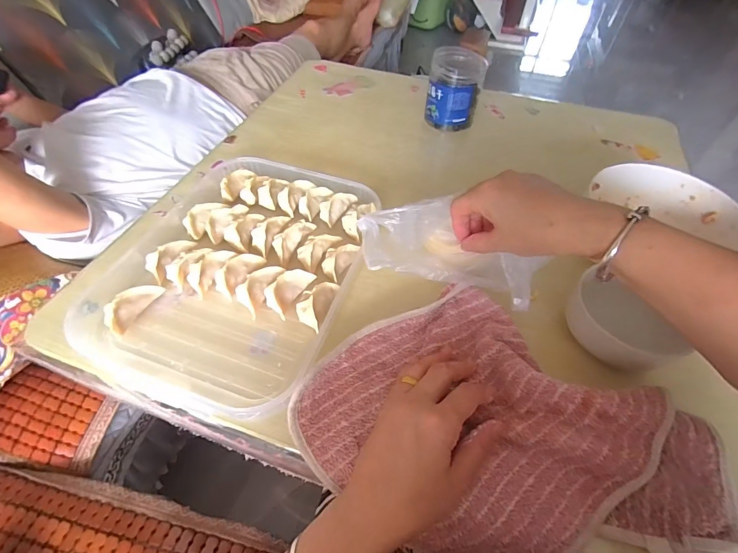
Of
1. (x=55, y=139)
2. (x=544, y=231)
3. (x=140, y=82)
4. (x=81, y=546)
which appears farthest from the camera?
(x=140, y=82)

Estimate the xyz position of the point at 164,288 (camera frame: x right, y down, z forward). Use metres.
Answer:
(-0.215, 0.012, 0.384)

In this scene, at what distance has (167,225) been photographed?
0.421m

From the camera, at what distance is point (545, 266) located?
0.389 metres

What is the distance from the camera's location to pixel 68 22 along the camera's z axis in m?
1.016

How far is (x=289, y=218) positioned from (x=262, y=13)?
170.8 centimetres

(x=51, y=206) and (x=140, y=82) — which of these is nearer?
(x=51, y=206)

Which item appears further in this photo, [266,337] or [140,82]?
[140,82]

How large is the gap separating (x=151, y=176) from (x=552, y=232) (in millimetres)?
827

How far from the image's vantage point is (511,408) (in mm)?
312

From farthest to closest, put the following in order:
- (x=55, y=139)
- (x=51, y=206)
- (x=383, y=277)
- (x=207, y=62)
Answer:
(x=207, y=62) → (x=55, y=139) → (x=51, y=206) → (x=383, y=277)

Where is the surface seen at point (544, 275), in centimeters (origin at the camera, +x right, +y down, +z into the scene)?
(18.9, -0.1, 39.0)

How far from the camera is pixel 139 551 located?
0.484 m

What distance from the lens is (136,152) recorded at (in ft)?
2.547

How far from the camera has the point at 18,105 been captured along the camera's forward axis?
0.852 meters

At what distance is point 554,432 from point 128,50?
149.6 cm

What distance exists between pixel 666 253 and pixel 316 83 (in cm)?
64.6

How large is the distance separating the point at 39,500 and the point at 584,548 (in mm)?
678

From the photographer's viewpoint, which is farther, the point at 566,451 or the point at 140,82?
the point at 140,82

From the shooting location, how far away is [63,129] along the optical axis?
0.751 meters

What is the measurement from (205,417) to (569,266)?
374mm

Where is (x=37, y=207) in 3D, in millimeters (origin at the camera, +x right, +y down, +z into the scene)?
(-554, -116, 608)

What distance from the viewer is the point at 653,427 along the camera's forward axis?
0.942 feet
